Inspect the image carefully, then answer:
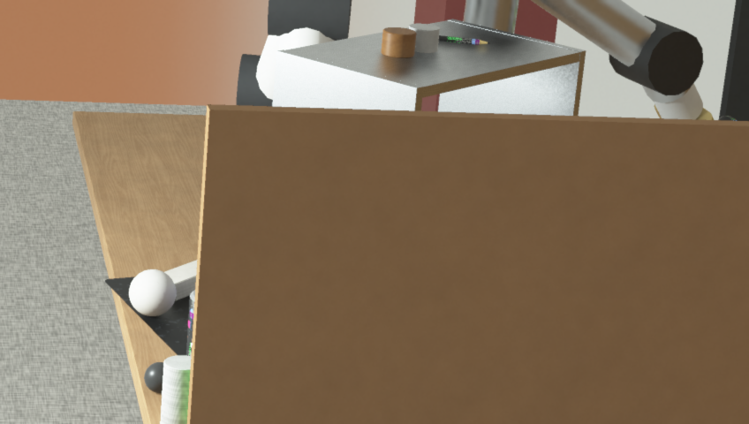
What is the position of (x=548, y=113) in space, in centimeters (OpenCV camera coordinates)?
(23.3, -13.2, 258.7)

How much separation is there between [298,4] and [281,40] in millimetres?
73

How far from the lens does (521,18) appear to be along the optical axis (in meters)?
5.839

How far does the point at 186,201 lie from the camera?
328.2cm

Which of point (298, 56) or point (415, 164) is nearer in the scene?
point (415, 164)

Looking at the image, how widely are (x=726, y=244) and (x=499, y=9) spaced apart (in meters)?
0.945

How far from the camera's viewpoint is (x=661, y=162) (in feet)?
6.465

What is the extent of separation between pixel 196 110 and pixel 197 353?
17.064ft

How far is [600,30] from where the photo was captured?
9.627 feet

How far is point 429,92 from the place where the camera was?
2.286m

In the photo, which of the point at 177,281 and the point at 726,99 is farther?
the point at 726,99

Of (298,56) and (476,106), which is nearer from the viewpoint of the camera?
(298,56)

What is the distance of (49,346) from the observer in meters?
4.768

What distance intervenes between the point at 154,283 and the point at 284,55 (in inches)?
19.19

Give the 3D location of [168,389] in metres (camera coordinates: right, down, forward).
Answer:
(-0.252, 0.218, 2.358)

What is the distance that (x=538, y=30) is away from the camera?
19.234 ft

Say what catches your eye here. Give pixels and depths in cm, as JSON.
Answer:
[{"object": "cylinder", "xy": [398, 42], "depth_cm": 240.1}]

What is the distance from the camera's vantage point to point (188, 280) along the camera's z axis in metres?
2.827
